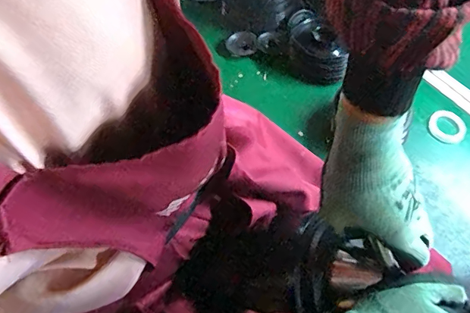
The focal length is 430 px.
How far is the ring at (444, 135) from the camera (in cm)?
71.3
